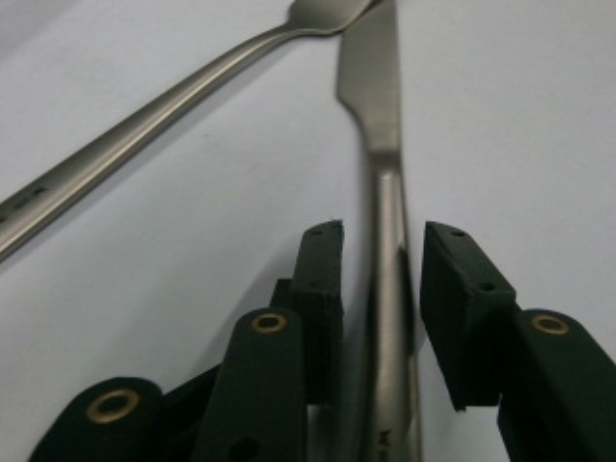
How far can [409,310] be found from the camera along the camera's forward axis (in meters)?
0.09

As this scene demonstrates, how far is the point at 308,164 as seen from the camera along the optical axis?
12.7 centimetres

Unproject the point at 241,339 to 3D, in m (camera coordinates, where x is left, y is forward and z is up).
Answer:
(0.010, 0.065, -0.017)

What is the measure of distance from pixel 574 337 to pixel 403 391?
1.39 inches

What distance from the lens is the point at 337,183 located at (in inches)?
4.91

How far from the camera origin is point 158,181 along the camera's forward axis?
122 millimetres

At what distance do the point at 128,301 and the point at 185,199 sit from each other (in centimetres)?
3.1

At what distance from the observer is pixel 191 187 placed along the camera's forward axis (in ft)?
0.40

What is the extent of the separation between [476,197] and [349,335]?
0.06 metres

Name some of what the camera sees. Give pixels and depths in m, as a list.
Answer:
- fork (131, 124): 0.126 m
- knife (382, 145): 0.130 m

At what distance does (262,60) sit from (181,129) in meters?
0.04

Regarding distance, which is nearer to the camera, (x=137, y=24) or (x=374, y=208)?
(x=374, y=208)

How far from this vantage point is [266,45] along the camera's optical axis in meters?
0.14

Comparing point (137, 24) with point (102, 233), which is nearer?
point (102, 233)

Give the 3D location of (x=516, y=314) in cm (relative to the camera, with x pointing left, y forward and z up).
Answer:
(-3.6, 6.8, -1.4)

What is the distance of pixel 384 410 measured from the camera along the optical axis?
8.2 centimetres

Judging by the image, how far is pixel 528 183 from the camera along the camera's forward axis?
12.8cm

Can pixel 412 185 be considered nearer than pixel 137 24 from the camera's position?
Yes
